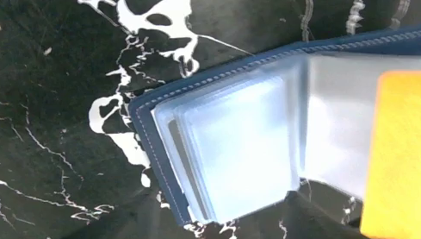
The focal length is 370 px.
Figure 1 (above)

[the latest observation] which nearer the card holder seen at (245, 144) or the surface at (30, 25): the surface at (30, 25)
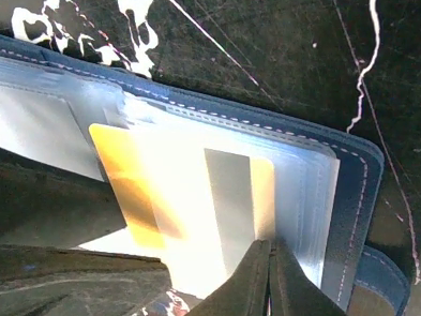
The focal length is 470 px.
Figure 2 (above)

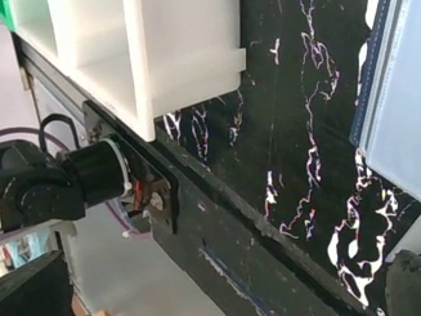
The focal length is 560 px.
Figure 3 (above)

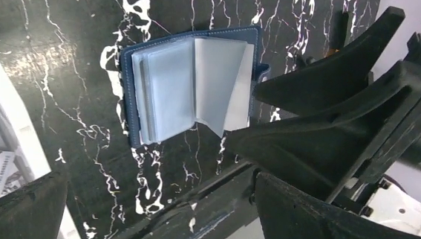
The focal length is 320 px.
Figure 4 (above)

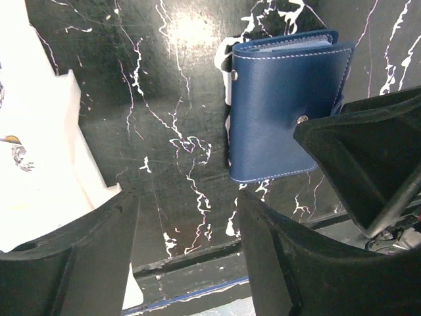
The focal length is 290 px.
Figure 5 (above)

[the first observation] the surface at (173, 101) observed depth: 16.7 centimetres
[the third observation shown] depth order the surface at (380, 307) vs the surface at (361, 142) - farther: the surface at (380, 307)
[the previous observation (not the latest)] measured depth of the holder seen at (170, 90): 32.0 centimetres
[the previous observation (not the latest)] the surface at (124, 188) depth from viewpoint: 34.0 centimetres
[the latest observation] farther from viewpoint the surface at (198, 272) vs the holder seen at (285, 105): the surface at (198, 272)
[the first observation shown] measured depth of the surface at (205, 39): 16.0 centimetres
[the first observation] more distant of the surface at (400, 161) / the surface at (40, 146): the surface at (40, 146)
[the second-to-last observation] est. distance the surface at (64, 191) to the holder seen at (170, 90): 19.4 centimetres
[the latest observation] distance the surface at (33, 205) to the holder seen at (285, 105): 18.7 centimetres
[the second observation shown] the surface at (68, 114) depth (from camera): 15.3 centimetres
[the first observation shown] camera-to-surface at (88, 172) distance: 18.7 centimetres
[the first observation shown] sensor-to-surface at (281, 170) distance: 21.2 centimetres
